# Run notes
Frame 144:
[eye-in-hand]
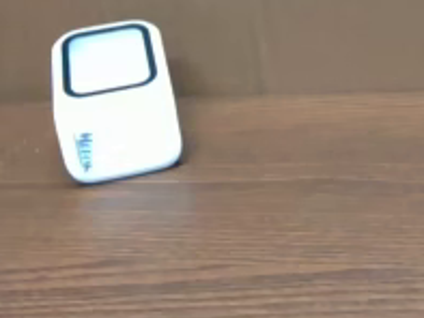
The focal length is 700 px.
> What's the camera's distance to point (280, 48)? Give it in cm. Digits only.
63.5
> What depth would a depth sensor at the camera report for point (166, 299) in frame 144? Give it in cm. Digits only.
41.2
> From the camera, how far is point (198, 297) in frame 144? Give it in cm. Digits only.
40.9
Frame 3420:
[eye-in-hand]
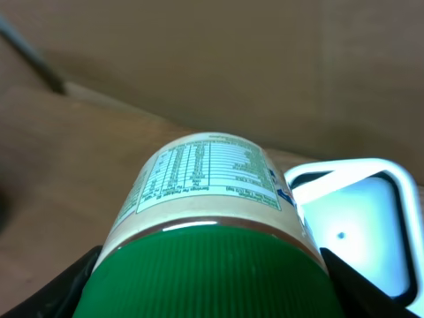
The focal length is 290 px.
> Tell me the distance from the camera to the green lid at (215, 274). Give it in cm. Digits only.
5.5
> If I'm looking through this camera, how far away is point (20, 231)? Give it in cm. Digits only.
40.1
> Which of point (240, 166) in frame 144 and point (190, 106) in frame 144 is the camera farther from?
point (190, 106) in frame 144
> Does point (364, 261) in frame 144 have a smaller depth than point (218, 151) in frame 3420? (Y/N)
N
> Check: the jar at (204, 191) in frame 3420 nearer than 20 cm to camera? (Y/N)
Y
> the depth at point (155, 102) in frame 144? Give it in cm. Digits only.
53.2
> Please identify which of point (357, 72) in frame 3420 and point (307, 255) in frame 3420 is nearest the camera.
point (307, 255) in frame 3420
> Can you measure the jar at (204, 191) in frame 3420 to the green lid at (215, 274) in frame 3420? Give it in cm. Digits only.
2.5
